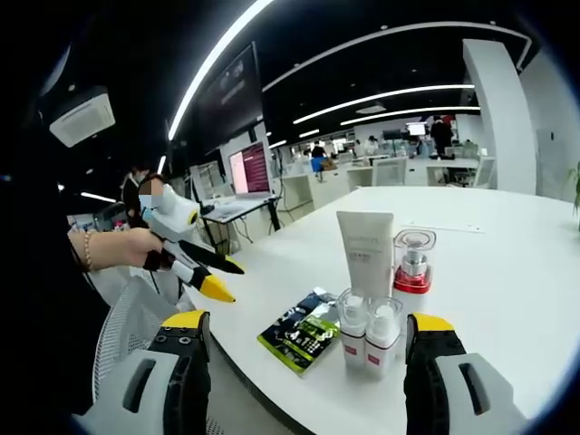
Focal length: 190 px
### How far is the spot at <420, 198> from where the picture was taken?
Looking through the camera, the spot at <420, 198> is about 76.2 centimetres away.

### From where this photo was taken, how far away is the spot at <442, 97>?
The spot at <442, 97> has a depth from the camera of 312.4 centimetres.

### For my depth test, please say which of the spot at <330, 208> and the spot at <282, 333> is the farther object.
Of the pair the spot at <330, 208> and the spot at <282, 333>, the one farther out is the spot at <330, 208>.

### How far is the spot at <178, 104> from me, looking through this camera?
The spot at <178, 104> has a depth from the camera of 232.8 centimetres.

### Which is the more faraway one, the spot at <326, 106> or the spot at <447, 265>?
As for the spot at <326, 106> and the spot at <447, 265>, the farther away is the spot at <326, 106>.

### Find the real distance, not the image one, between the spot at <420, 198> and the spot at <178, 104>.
Straight-line distance, the spot at <420, 198> to the spot at <178, 104>: 371.1 centimetres.

